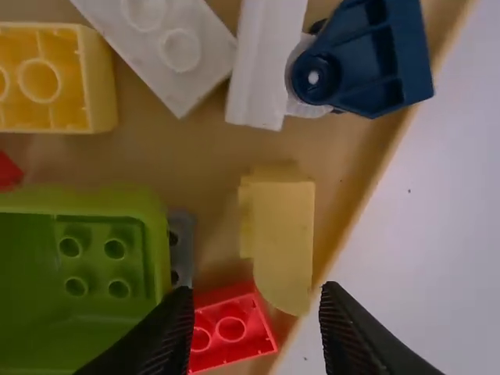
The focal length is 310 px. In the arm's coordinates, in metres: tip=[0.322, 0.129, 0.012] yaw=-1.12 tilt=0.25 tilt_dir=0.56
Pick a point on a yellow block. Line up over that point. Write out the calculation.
Yellow block: at (275, 194)
Spot straight below the gripper: (258, 290)
Error right in the image ≈ 0.006 m
Error up in the image ≈ 0.033 m
Image right, in the arm's axes = (cos(yaw), sin(yaw)) = (cos(-1.12), sin(-1.12)) = (0.436, -0.900)
Image up, in the arm's axes = (-sin(yaw), cos(yaw)) = (0.900, 0.436)
Move = error right * image right + error up * image up = 0.006 * (0.436, -0.900) + 0.033 * (0.900, 0.436) = (0.032, 0.009) m
Goal = tip + move = (0.322, 0.129) + (0.032, 0.009) = (0.354, 0.138) m
Length of the move = sqrt(0.032^2 + 0.009^2) = 0.033 m
Lined up before the move (within 0.02 m)? 0.033 >= 0.02, so no
